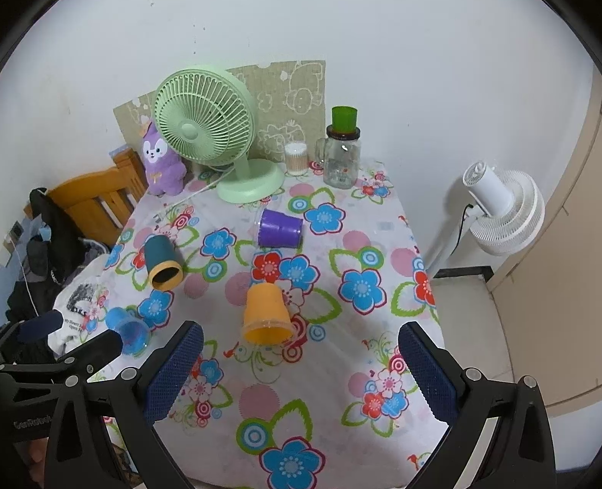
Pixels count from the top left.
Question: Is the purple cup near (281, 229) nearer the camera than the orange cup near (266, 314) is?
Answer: No

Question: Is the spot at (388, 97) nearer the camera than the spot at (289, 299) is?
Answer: No

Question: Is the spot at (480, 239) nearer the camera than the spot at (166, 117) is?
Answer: No

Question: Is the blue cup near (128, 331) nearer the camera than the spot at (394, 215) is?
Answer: Yes

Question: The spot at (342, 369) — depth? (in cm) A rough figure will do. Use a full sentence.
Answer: The picture puts the spot at (342, 369) at a depth of 29cm.

